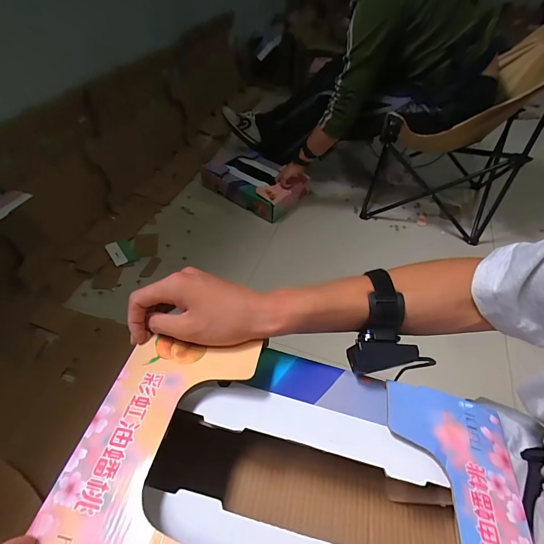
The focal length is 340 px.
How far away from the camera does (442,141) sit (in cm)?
111.4

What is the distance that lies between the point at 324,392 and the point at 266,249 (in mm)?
1006

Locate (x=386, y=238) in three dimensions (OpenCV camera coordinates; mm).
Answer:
(472, -136, 1389)

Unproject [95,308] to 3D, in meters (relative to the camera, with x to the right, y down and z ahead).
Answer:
(-0.529, 0.111, 1.017)

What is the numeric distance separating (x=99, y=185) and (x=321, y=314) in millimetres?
1184

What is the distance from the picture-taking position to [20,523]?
651 millimetres

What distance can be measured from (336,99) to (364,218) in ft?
1.664

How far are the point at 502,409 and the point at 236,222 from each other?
1.045 m

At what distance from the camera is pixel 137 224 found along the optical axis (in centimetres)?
136.4

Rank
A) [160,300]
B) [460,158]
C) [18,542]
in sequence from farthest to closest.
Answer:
1. [460,158]
2. [160,300]
3. [18,542]

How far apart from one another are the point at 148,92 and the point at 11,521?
1534 mm

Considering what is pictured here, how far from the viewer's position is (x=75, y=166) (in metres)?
1.159

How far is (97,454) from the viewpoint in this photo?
0.905 feet

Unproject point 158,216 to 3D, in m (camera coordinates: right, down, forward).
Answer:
(-0.450, -0.219, 1.337)

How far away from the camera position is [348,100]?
41.90 inches

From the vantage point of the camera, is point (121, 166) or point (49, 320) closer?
point (49, 320)

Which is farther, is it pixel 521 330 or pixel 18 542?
pixel 521 330

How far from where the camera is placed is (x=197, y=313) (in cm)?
32.4

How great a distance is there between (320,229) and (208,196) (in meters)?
0.495

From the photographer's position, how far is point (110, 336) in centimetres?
97.0

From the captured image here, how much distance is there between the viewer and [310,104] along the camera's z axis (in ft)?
4.251

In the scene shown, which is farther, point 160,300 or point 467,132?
point 467,132

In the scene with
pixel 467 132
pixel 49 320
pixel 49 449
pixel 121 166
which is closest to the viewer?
pixel 49 449
